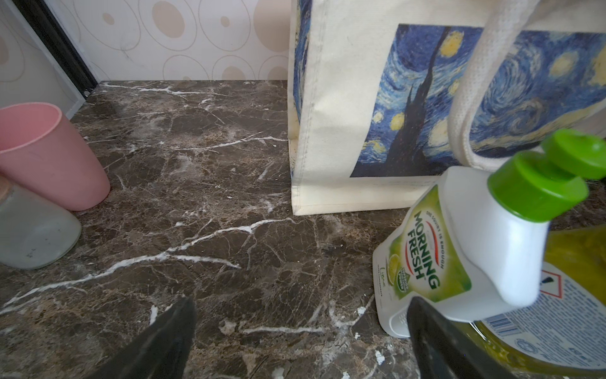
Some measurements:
1. Which way should I slide the picture under the crop box to centre the shopping bag at 426,86, right or left?
left
2. If the gripper must avoid moving toward the pink cup at 49,175, should it shift left or right in the camera image?
right
